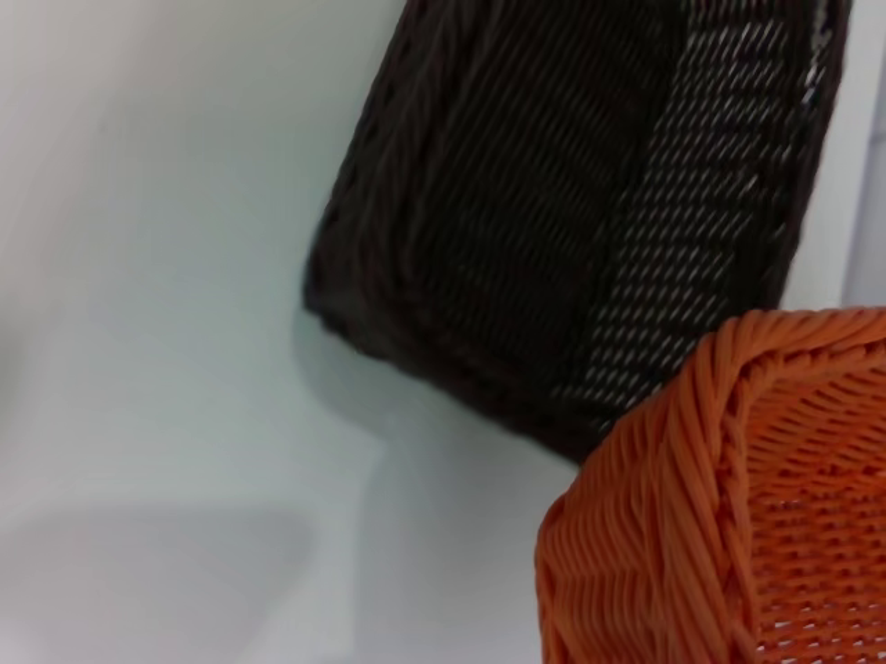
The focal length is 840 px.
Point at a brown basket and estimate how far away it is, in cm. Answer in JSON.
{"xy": [573, 187], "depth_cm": 41.7}
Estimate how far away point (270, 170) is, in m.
0.323
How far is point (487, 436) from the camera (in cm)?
38.6
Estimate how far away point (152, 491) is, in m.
0.293
